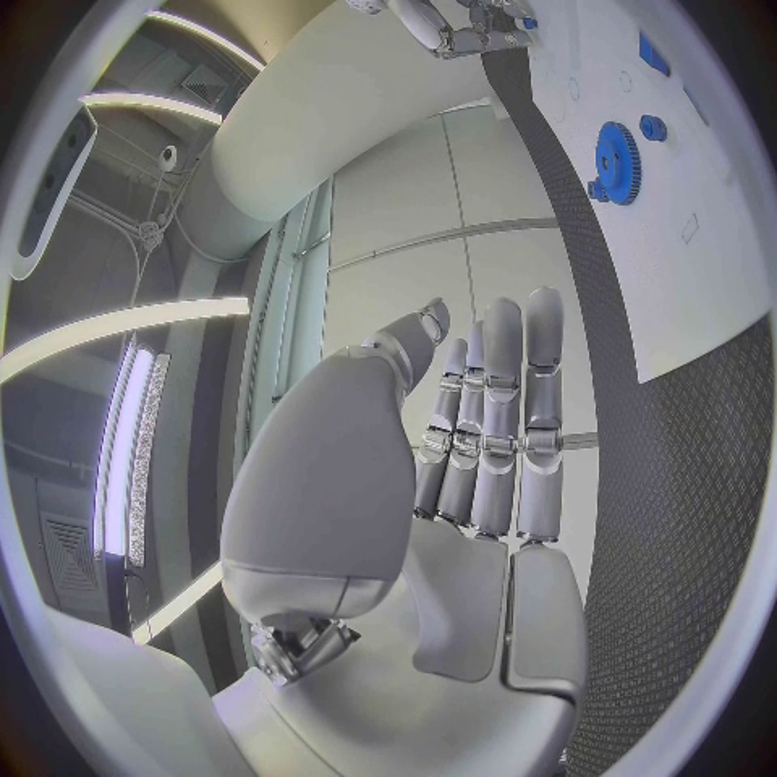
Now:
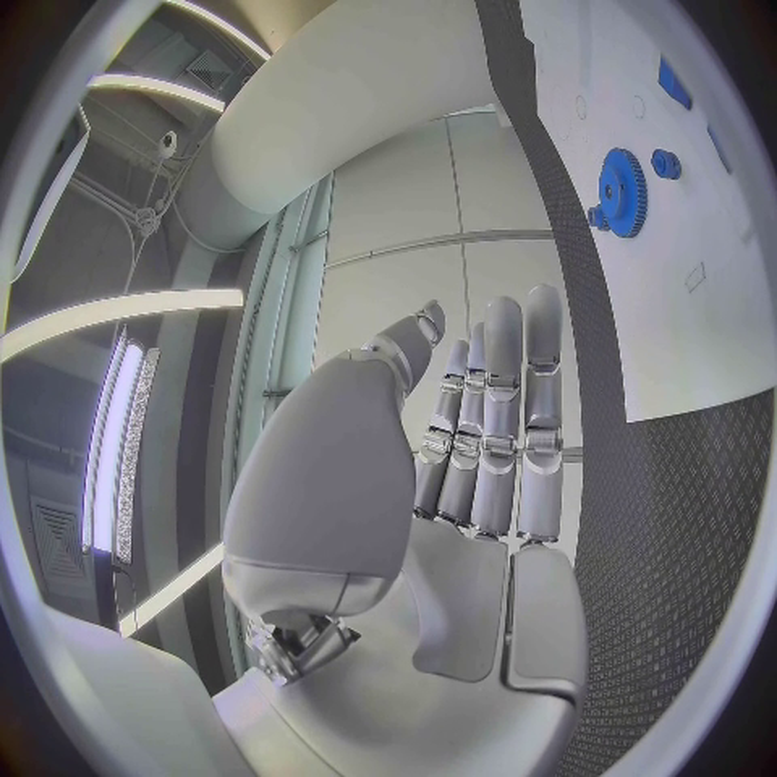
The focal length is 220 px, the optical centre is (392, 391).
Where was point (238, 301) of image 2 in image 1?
[244, 309]
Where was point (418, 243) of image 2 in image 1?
[420, 240]
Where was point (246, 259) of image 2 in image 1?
[250, 268]
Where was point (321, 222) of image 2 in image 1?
[322, 227]
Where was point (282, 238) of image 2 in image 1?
[285, 245]
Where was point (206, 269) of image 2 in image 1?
[210, 280]
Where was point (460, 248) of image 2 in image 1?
[463, 242]
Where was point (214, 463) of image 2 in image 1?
[225, 471]
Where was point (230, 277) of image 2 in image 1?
[235, 286]
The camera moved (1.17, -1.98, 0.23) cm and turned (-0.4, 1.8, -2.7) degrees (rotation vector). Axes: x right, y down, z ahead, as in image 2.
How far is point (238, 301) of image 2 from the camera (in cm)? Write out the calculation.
In image 1: (244, 309)
Lens distortion: too large to triangulate
Depth ~ 127.9 cm
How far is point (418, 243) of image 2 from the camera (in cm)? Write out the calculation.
In image 1: (420, 240)
Lens distortion: too large to triangulate
Depth ~ 115.9 cm
